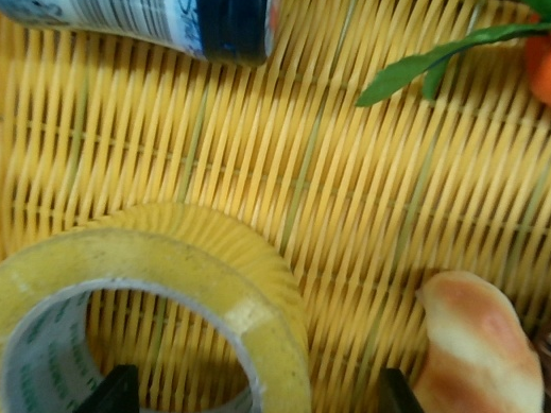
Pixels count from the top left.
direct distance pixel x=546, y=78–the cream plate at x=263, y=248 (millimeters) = Cream plate not found
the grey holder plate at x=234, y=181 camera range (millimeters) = Grey holder plate not visible
tape position in the image = x=128, y=331
